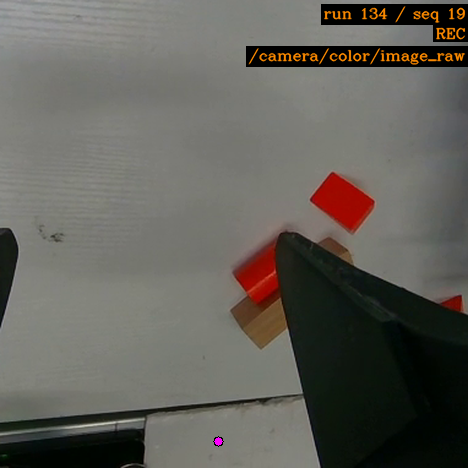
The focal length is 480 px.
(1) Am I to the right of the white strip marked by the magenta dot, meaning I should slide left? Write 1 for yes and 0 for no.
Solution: 0
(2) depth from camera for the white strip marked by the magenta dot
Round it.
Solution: Roughly 15 in.
